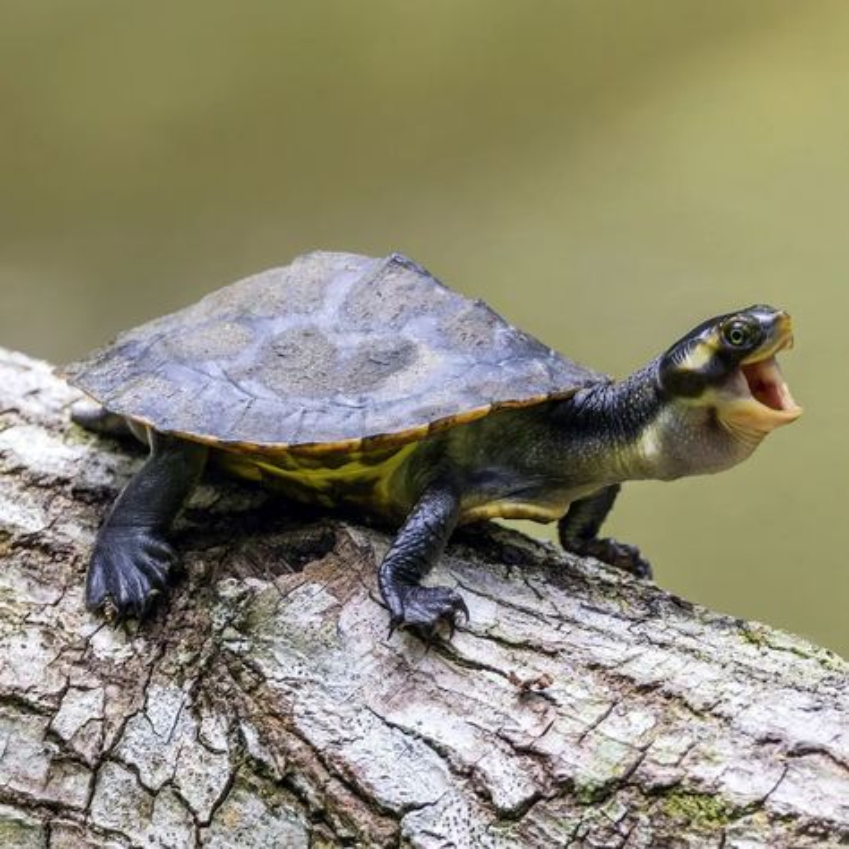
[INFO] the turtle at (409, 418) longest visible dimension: 23.0 centimeters
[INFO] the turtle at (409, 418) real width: 12.1 centimeters
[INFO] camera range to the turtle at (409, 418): 49.6 centimeters
